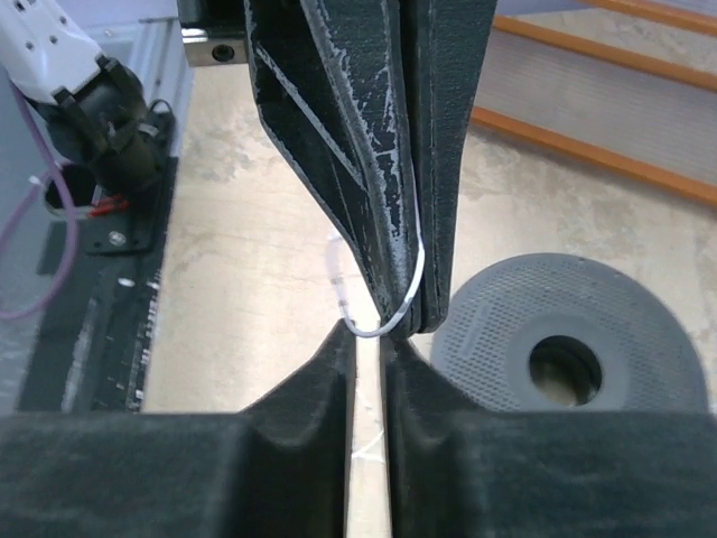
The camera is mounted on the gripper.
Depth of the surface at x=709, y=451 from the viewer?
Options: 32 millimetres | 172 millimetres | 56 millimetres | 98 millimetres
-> 32 millimetres
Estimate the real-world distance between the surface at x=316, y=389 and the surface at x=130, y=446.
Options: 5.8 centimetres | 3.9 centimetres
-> 5.8 centimetres
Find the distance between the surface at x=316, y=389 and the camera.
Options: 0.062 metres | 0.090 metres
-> 0.090 metres
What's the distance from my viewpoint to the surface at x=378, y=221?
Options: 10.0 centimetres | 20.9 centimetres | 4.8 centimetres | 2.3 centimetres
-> 10.0 centimetres
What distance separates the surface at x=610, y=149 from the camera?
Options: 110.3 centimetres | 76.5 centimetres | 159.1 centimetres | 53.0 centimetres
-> 53.0 centimetres
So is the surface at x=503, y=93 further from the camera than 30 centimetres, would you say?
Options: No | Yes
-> Yes
